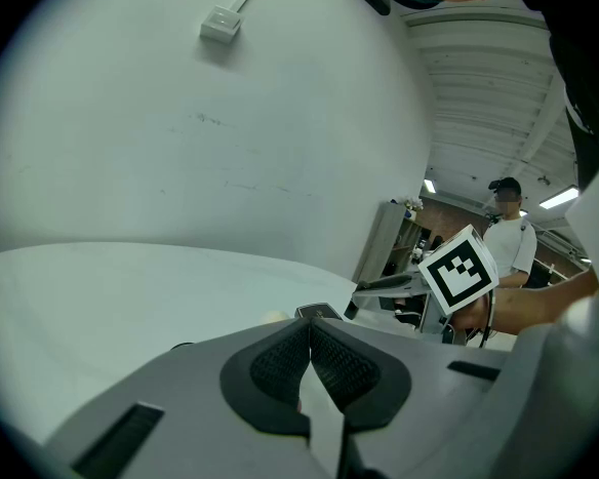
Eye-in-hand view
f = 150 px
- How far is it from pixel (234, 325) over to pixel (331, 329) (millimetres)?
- Approx. 172 mm.
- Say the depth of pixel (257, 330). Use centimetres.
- Approx. 8.3 cm.
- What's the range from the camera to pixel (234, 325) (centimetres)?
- Approx. 19.5 cm.
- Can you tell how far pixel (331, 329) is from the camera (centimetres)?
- Approx. 8.4 cm.
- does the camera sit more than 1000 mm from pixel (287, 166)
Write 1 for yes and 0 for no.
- 0
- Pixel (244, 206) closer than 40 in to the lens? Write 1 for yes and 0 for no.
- 1
